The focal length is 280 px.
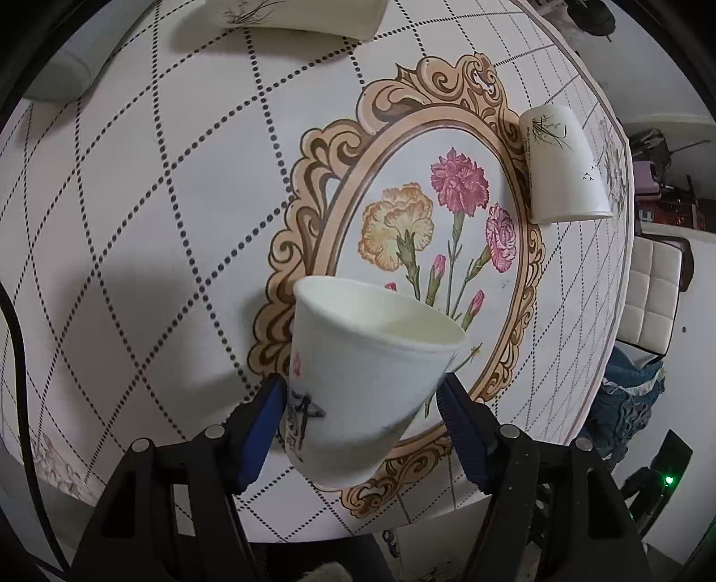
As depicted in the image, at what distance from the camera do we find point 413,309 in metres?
0.125

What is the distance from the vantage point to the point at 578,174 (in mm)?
124

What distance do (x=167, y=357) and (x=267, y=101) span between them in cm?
14.2

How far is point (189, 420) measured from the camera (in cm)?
12.6

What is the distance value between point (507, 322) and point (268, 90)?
0.227 m

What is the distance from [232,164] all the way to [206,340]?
0.089 meters

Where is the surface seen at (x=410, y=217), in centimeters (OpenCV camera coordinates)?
(2.8, -4.8, 14.7)

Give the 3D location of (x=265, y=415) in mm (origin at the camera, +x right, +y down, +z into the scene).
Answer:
(-33, 38, 85)

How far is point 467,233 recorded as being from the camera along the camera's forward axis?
0.163m

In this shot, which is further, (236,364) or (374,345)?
(236,364)

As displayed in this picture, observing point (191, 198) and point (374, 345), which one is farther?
point (191, 198)

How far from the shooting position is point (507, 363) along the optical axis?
0.681 ft

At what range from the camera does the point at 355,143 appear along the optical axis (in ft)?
0.419

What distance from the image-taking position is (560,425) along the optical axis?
0.313 meters

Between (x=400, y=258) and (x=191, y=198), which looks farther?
(x=400, y=258)

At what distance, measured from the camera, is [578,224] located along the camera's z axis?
0.718ft

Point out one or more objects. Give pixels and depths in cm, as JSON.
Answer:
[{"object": "white paper cup", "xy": [367, 384], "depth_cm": 8.2}]

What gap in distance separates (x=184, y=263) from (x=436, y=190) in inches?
5.65
